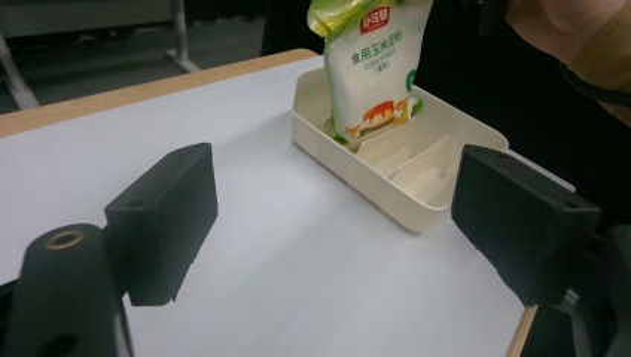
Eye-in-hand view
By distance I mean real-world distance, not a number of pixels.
Tell me how far it is between the spot at (319, 313) and the spot at (98, 240).
=> About 23.7cm, straight-line.
Which has the larger distance to the camera, the spot at (319, 313) or the spot at (523, 287)?
=> The spot at (319, 313) is deeper.
depth of the spot at (98, 240)
=> The camera is 6.4cm from the spot at (98, 240).
The spot at (414, 325) is how far from the camera?
=> 28.2cm, roughly.
